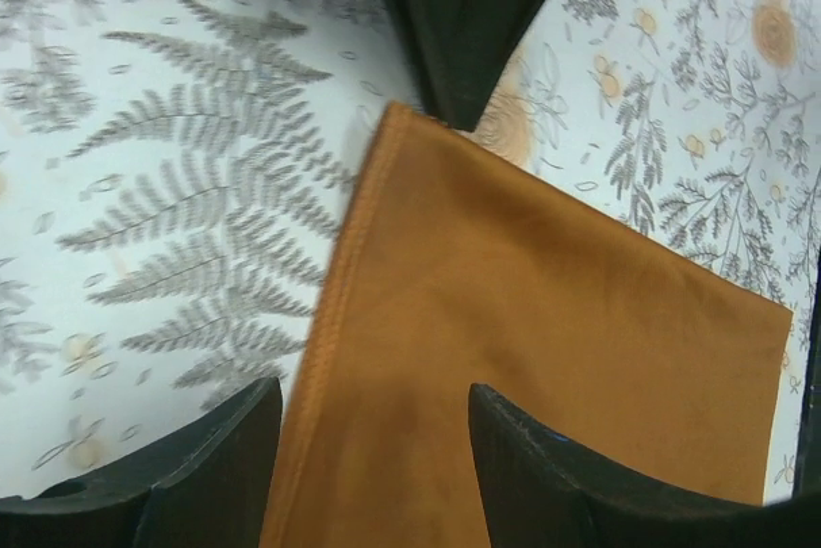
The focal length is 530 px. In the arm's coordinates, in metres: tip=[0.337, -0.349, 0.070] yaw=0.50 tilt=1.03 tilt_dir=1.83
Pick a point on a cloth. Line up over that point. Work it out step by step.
Cloth: pixel (474, 274)
Going straight down, the gripper lands at: (325, 392)
Gap right in the picture ~ 0.061 m
Gap up in the picture ~ 0.047 m
Picture right, in the arm's axes = (cos(yaw), sin(yaw)) = (cos(0.50), sin(0.50)) = (0.878, 0.479)
Picture up, in the arm's axes = (-sin(yaw), cos(yaw)) = (-0.479, 0.878)
Move = gap right * picture right + gap up * picture up = 0.061 * (0.878, 0.479) + 0.047 * (-0.479, 0.878) = (0.031, 0.070) m
Target = tip + move = (0.337, -0.349) + (0.031, 0.070) = (0.368, -0.279) m
Length of the move = sqrt(0.031**2 + 0.070**2) = 0.077 m
Already lined up (within 0.02 m)? 0.077 >= 0.02, so no
